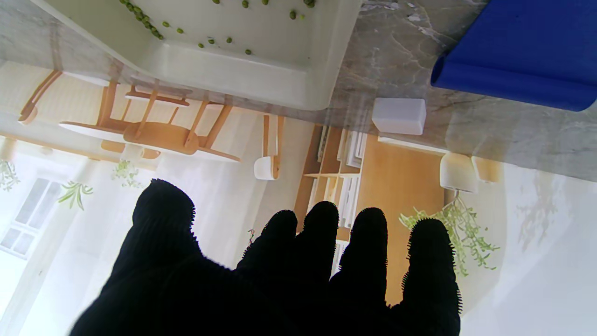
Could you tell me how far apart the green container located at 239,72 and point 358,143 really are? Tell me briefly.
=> 30.2 centimeters or so.
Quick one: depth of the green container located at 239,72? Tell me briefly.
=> 29.1 centimeters from the camera.
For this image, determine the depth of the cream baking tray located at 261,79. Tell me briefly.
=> The camera is 29.0 centimeters from the cream baking tray located at 261,79.
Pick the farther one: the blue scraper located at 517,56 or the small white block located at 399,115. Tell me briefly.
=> Farther: the small white block
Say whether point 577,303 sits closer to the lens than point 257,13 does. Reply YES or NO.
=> NO
